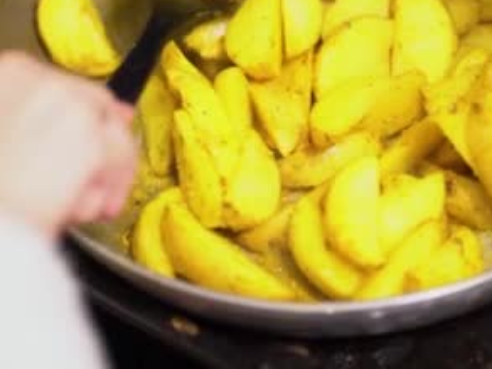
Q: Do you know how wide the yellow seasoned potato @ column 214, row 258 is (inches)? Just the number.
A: 0.8
